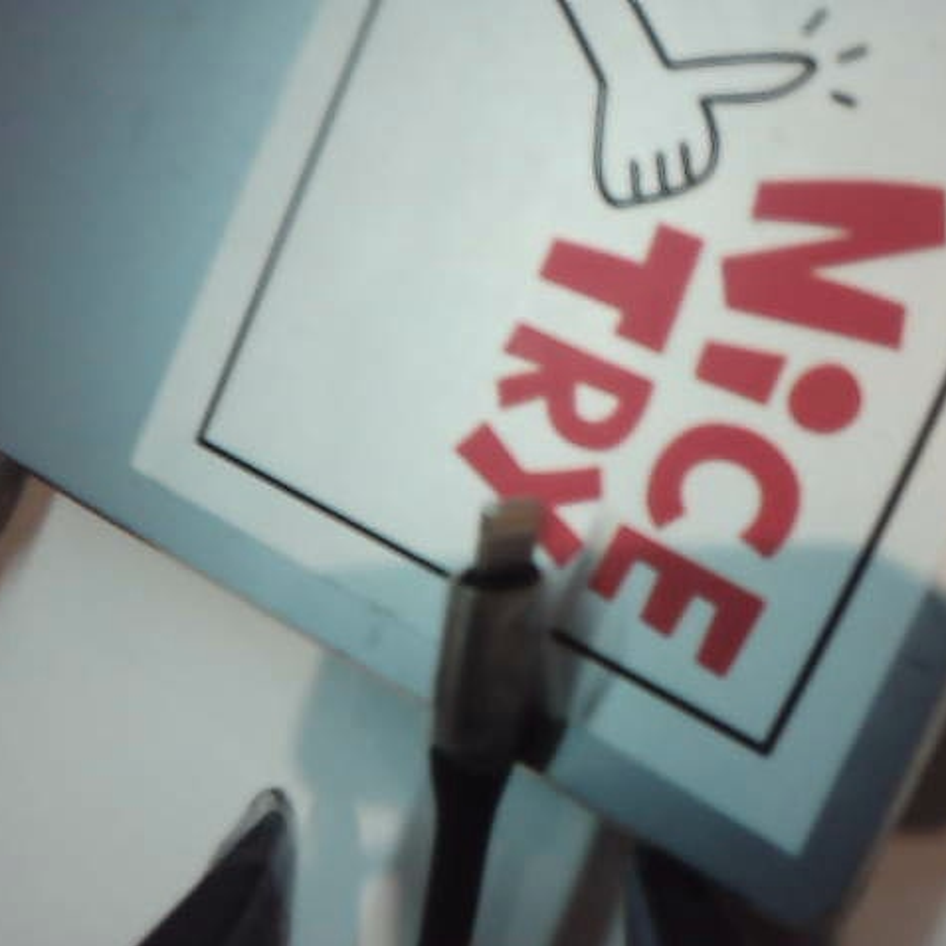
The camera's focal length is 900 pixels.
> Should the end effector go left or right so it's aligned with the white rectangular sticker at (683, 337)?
Right
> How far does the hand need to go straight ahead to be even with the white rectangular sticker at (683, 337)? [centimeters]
Roughly 2.1 centimeters
